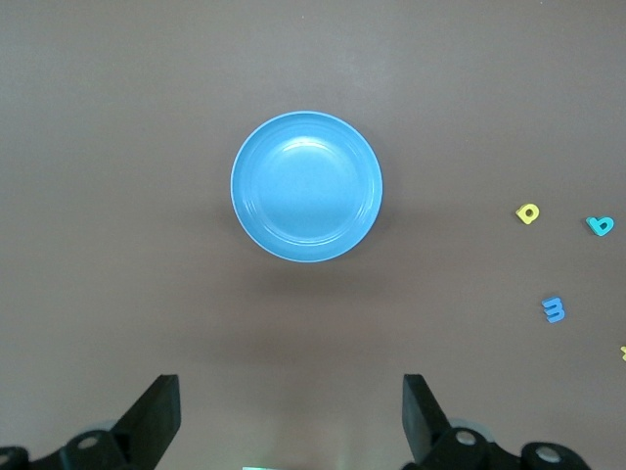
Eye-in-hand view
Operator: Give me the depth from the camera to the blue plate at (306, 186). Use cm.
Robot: 50.9
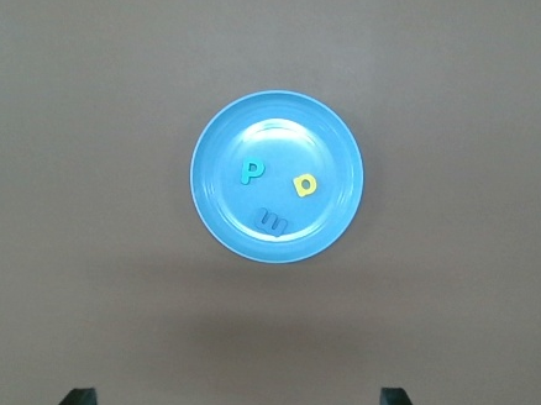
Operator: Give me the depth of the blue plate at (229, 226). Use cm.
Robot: 56.4
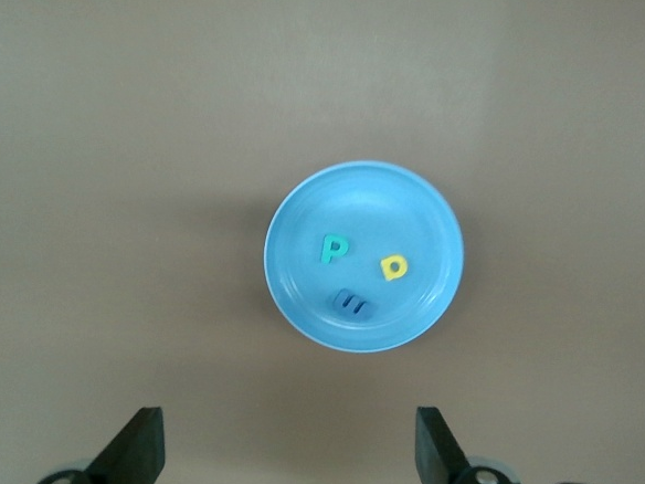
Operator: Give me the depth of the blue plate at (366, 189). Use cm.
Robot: 42.7
